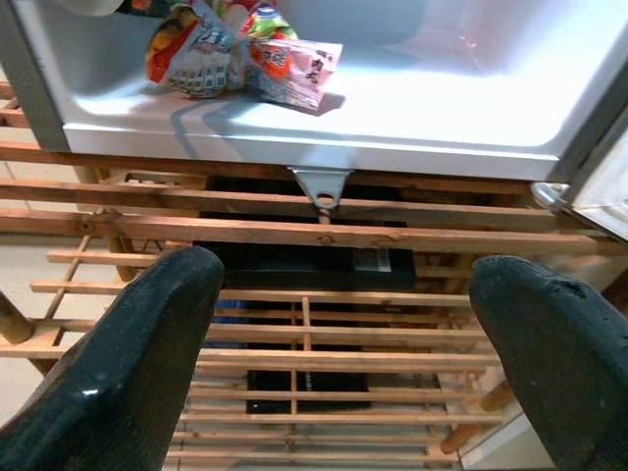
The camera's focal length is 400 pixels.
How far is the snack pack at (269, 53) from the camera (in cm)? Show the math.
True span ≈ 13.1 cm
Edge pixels: (150, 41), (338, 60)
Apparent span = √((338 − 150)² + (60 − 41)²) = 189 px
Distance = focal length × true span / apparent span = 400 × 13.1 / 189 = 27.7 cm
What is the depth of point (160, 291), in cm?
7.0
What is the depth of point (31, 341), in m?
0.384
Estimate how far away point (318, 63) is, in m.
0.287
